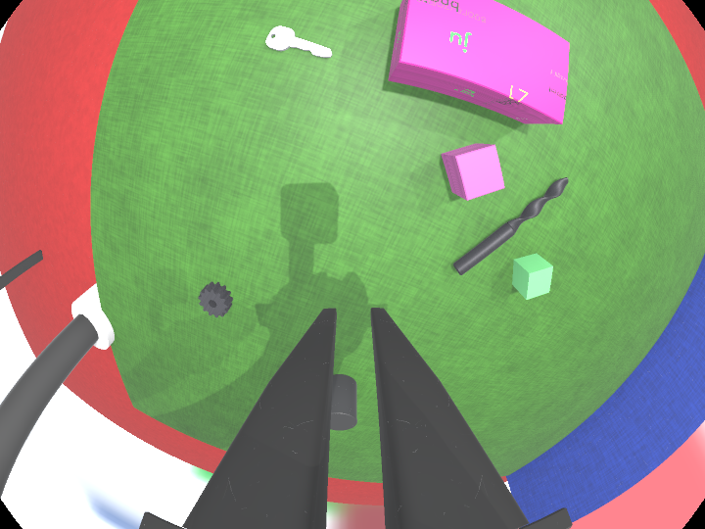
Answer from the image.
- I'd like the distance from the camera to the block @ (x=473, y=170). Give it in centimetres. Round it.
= 15
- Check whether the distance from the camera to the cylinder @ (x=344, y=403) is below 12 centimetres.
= no
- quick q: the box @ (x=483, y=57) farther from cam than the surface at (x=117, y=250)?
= no
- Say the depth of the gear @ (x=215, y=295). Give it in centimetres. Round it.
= 22
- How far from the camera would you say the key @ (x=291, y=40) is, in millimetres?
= 136
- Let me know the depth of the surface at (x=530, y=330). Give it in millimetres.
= 257
